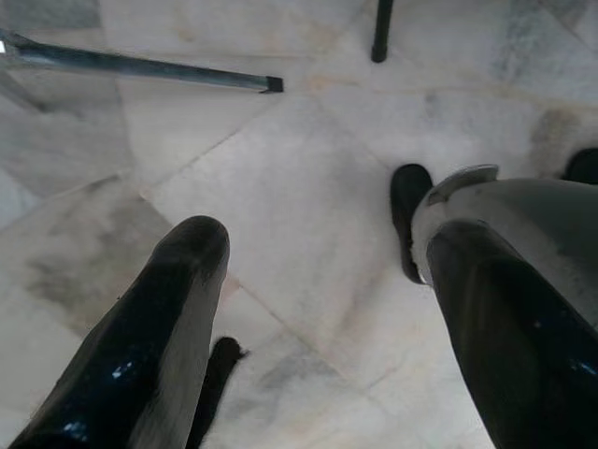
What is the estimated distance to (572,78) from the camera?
21.73 inches

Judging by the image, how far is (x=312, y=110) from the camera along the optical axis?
0.590m

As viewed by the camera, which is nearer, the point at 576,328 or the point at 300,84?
the point at 576,328

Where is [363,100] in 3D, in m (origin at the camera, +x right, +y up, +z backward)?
(0.094, 0.191, -0.581)

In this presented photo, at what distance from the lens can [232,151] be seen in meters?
0.611

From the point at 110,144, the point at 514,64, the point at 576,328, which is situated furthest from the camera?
the point at 110,144

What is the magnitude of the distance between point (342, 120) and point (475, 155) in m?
0.212

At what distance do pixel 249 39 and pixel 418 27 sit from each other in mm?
254

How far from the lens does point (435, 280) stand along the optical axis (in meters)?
0.103

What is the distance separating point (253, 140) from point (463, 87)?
331 millimetres

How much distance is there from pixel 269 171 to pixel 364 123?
0.551 feet

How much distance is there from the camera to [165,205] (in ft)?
2.091

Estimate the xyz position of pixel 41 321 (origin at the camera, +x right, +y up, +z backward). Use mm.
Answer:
(-491, -182, -701)

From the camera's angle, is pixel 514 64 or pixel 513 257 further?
pixel 514 64

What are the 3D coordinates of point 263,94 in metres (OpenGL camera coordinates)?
(-0.060, 0.205, -0.591)

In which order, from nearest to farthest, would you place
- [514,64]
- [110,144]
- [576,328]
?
[576,328], [514,64], [110,144]

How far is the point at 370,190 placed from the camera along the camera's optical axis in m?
0.605

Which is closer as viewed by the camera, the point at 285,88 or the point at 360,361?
the point at 285,88

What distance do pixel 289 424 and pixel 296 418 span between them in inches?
0.76

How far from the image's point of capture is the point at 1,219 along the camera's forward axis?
26.39 inches

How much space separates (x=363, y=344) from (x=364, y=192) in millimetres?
263

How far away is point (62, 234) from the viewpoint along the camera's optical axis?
0.664m

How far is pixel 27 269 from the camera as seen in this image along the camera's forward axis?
2.243ft
